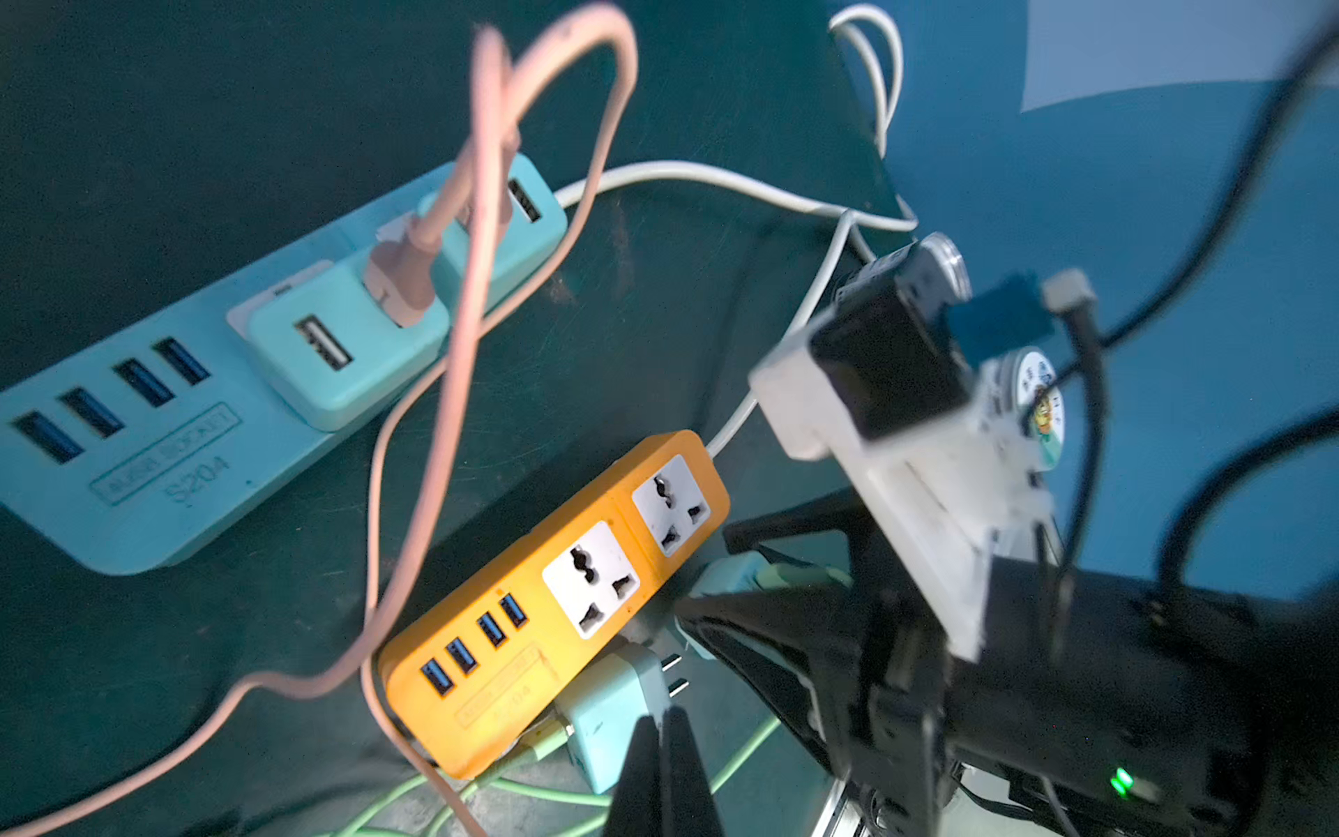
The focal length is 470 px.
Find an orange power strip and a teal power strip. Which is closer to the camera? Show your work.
Orange power strip: at (549, 609), depth ~ 17.9 cm
Teal power strip: at (146, 464), depth ~ 12.3 cm
Depths: 12.3 < 17.9
Closer: teal power strip
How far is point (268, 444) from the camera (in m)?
0.136
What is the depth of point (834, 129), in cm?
34.9
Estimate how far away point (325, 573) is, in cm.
16.5
